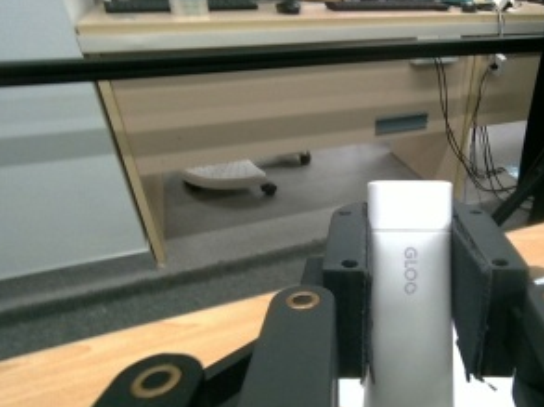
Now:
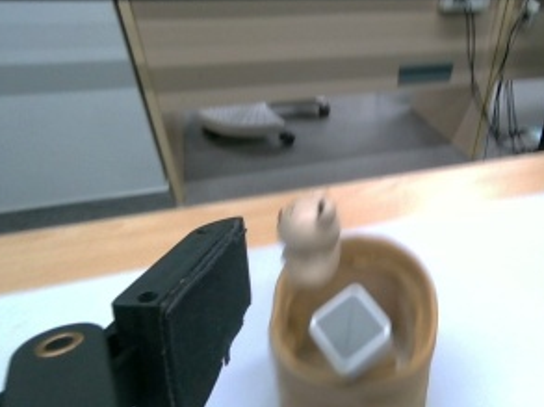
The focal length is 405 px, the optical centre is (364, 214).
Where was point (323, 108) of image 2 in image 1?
[305, 155]
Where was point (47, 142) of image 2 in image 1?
[22, 211]
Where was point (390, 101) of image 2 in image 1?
[370, 145]
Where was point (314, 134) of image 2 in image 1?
[296, 182]
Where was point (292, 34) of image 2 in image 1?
[269, 94]
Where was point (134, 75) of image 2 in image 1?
[112, 142]
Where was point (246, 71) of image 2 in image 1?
[224, 131]
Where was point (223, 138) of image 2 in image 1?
[205, 190]
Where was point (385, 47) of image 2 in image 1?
[361, 101]
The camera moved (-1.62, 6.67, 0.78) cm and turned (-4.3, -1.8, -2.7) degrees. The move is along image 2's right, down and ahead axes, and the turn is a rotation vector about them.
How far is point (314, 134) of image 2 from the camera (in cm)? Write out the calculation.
Match in image 1: (296, 182)
Lens distortion: small
Without the rotation = (296, 182) rotated by (4.3, 1.8, 2.7) degrees = (311, 149)
Disparity in y = 149 − 134 = 15 px
Pixels from centre = 149 − 214 = -65 px
Depth = (focal length × move down − pixels from centre × move ahead) / disparity = (405 × 6.67 − (-65) × 0.78) / 15 = (2701.35 − (-50.7)) / 15 = 2752.05 / 15 = 183.5 cm
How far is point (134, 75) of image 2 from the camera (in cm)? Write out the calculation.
Match in image 1: (112, 142)
Lens distortion: small
Without the rotation = (112, 142) rotated by (4.3, 1.8, 2.7) degrees = (130, 100)
Disparity in y = 100 − 75 = 25 px
Pixels from centre = 100 − 214 = -114 px
Depth = (focal length × move down − pixels from centre × move ahead) / disparity = (405 × 6.67 − (-114) × 0.78) / 25 = (2701.35 − (-88.92)) / 25 = 2790.27 / 25 = 111.6 cm
